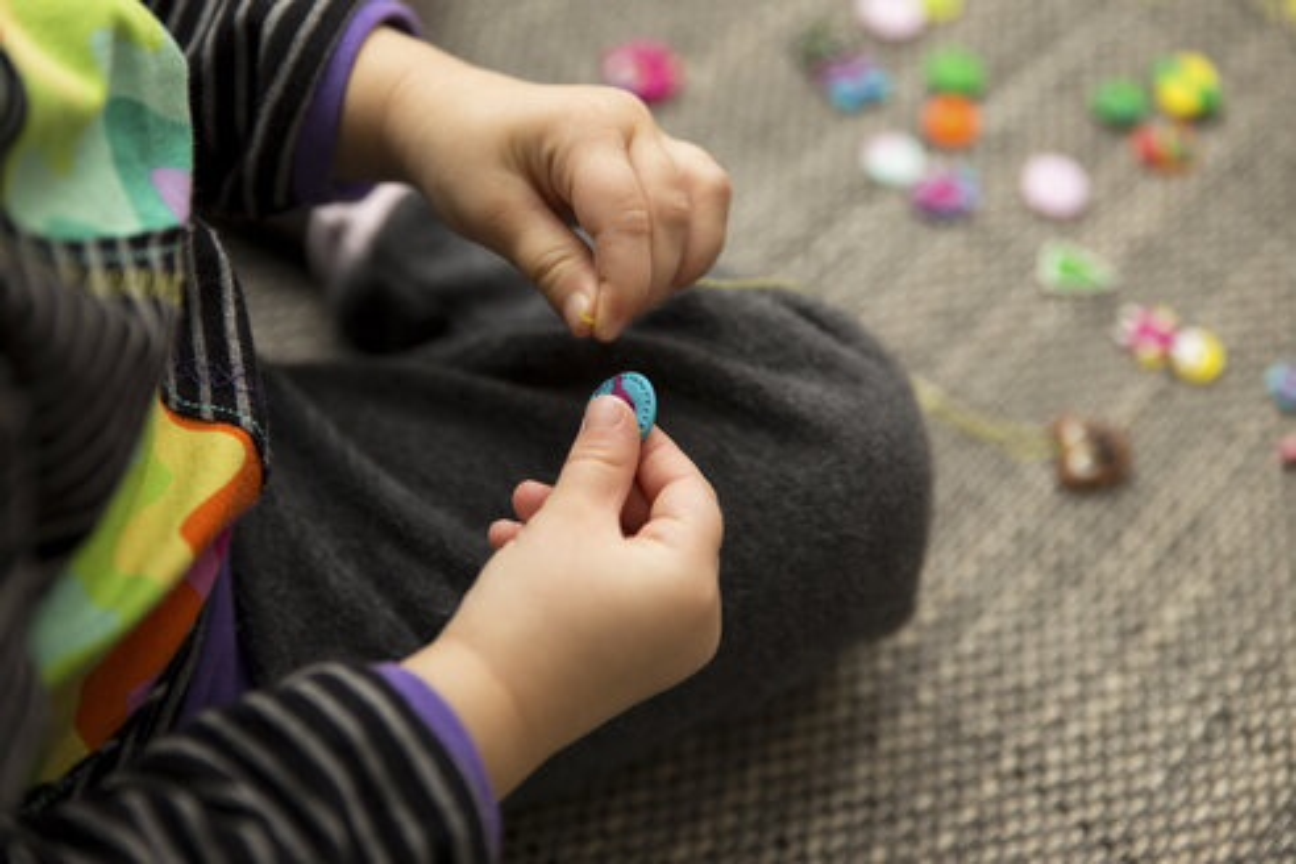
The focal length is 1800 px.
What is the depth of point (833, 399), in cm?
63.5
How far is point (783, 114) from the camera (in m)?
0.887
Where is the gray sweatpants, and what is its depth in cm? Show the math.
Location: (520, 420)
Opposite edges: (277, 457), (925, 488)
Size in the image = √((925 - 277)² + (488 - 457)²) = 649 px
True size ≈ 23.0 cm
Depth = focal length · true size / size in the image = 1800 · 23.0 / 649 = 63.8 cm
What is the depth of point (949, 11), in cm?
92.1
